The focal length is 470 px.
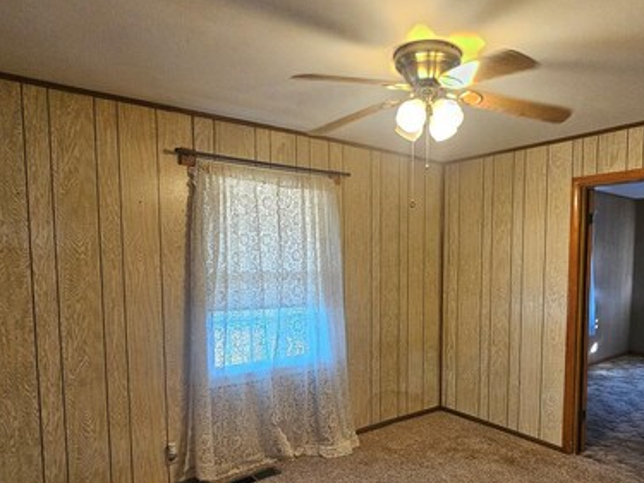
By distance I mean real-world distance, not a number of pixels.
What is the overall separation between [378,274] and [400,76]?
188 cm

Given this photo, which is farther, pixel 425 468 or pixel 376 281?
pixel 376 281

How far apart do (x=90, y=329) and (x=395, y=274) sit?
218 cm

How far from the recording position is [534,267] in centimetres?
333

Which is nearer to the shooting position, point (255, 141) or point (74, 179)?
point (74, 179)

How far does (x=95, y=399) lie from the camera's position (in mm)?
2699

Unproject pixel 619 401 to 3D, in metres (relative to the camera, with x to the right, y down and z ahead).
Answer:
(3.02, 1.62, 4.19)

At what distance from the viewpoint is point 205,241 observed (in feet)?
9.80

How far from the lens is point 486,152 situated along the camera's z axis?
145 inches

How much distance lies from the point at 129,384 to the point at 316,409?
124 cm

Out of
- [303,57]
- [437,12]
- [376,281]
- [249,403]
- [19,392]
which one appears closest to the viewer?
[437,12]

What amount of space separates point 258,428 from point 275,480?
0.38 m

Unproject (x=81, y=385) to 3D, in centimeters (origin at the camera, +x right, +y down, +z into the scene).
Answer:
(-125, 79, 267)

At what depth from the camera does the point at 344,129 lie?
3.30 m

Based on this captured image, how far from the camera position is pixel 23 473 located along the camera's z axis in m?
2.51

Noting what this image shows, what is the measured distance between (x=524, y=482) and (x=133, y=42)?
10.2ft

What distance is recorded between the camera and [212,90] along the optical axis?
2.65 metres

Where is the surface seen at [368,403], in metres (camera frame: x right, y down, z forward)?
(0.39, 1.32, 3.67)

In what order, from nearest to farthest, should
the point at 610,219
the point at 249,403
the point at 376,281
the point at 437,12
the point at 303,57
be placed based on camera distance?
1. the point at 437,12
2. the point at 303,57
3. the point at 249,403
4. the point at 376,281
5. the point at 610,219

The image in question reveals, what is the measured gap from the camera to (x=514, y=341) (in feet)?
11.4

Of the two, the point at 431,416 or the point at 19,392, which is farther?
the point at 431,416

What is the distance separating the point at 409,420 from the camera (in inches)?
152

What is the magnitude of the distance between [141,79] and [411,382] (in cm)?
294
